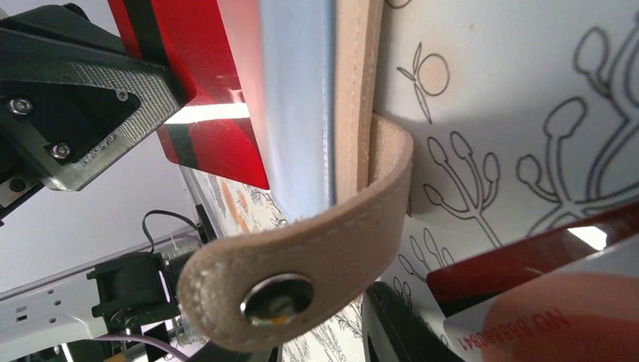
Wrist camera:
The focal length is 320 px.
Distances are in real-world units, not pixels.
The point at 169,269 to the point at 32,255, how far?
Going straight from the point at 169,269 to the point at 32,255 covers 0.440 meters.
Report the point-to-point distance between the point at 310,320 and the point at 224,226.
Taking depth into account, the point at 310,320 and the point at 224,226 are 0.327 meters apart.
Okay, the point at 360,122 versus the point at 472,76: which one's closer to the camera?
For the point at 360,122 versus the point at 472,76, closer to the camera is the point at 472,76.
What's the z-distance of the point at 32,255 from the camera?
In this image, the depth of the point at 32,255 is roughly 0.641 meters.
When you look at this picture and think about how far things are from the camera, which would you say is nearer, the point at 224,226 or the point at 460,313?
Of the point at 224,226 and the point at 460,313, the one in front from the camera's view is the point at 460,313.
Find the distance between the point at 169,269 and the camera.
In camera coordinates, the point at 169,269 has a depth of 0.421 meters.
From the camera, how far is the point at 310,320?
The point at 310,320 appears at a camera distance of 0.054 meters.
